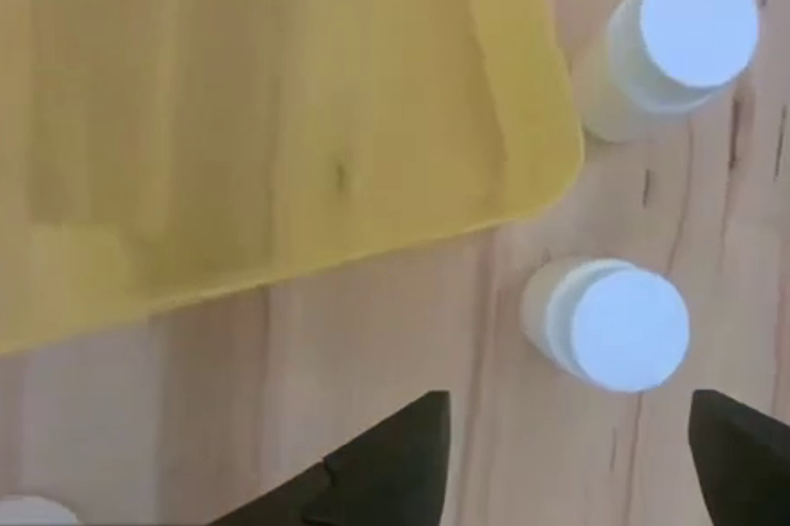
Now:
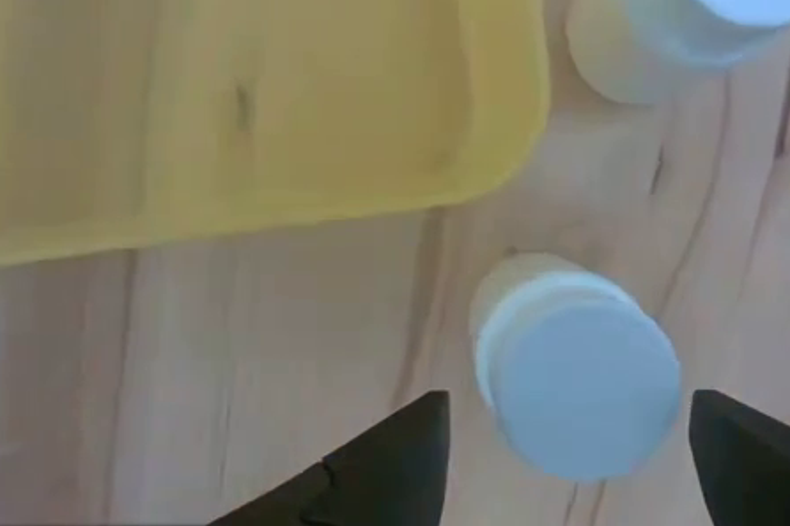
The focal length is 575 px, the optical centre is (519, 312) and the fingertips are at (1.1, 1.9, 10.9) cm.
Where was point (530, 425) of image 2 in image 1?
[598, 358]
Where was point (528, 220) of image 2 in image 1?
[556, 235]
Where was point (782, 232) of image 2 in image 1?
[743, 224]
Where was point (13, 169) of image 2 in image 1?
[174, 235]
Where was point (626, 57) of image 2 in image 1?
[619, 112]
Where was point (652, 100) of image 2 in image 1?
[636, 137]
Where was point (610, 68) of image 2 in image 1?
[605, 119]
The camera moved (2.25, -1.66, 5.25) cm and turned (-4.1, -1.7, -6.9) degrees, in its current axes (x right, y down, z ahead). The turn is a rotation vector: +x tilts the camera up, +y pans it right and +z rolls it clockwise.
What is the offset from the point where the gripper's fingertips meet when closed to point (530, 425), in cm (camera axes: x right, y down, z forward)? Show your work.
Match in image 1: (598, 358)
Lens distortion: small
Corrected for the turn = (598, 358) rotated by (4.1, 1.7, 6.9) degrees = (611, 327)
Disparity in y = 327 - 425 = -98 px
Pixels from centre = 327 - 312 = 15 px
Depth = (focal length × move down - pixels from centre × move ahead) / disparity = (575 × (-1.66) - 15 × 5.25) / (-98) = (-954.5 - 78.75) / (-98) = -1033.25 / (-98) = 10.5 cm
Right of the camera = (x - centre x) × depth / focal length = (530 - 519) × 10.5 / 575 = 0.2 cm
Down from the camera = (y - centre y) × depth / focal length = (425 - 312) × 10.5 / 575 = 2.1 cm
From the fingertips = (right, down, depth) - fingertips = (0.2, 2.1, 10.5) - (1.1, 1.9, 10.9) = (-0.9, 0.2, -0.4) cm
Between the fingers? yes
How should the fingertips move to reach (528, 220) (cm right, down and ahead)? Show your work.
Match in image 1: (556, 235)
Lens distortion: small
Corrected for the turn = (556, 235) rotated by (4.1, 1.7, 6.9) degrees = (585, 199)
Disparity in x = 585 - 528 = 57 px
Pixels from centre = 585 - 519 = 66 px
Depth = (focal length × move right - pixels from centre × move ahead) / disparity = (575 × 2.25 - 66 × 5.25) / 57 = (1293.75 - 346.5) / 57 = 947.25 / 57 = 16.6 cm
Right of the camera = (x - centre x) × depth / focal length = (528 - 519) × 16.6 / 575 = 0.3 cm
Down from the camera = (y - centre y) × depth / focal length = (220 - 312) × 16.6 / 575 = -2.7 cm
From the fingertips = (right, down, depth) - fingertips = (0.3, -2.7, 16.6) - (1.1, 1.9, 10.9) = (-0.8, -4.6, 5.7) cm
Between the fingers? no
